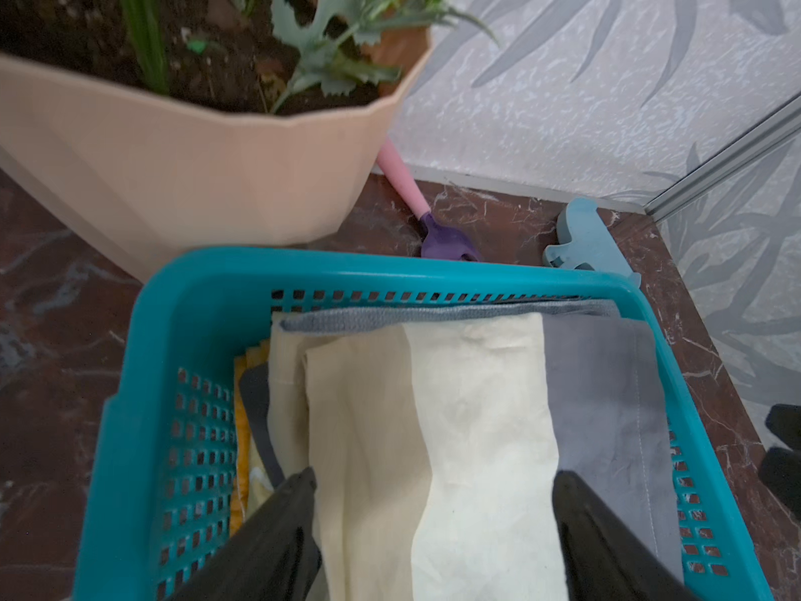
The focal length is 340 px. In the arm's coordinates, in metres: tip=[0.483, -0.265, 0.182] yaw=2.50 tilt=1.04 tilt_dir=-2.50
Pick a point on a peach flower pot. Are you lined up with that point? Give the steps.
Peach flower pot: pixel (186, 172)
Going straight down, the gripper lands at: (325, 492)
Offset right in the image ≈ -0.085 m
Offset up in the image ≈ 0.087 m
Image right, in the arm's axes = (cos(yaw), sin(yaw)) = (cos(2.50), sin(2.50)) = (-0.801, 0.598)
Image up, in the arm's axes = (-sin(yaw), cos(yaw)) = (-0.598, -0.801)
Move = offset right · image right + offset up · image up = -0.085 · (-0.801, 0.598) + 0.087 · (-0.598, -0.801) = (0.016, -0.121) m
New position = tip + move = (0.483, -0.265) + (0.016, -0.121) = (0.499, -0.386) m
Distance to move = √(0.016² + (-0.121)²) = 0.122 m
Lined up (within 0.02 m)? 0.122 ≥ 0.02, so no
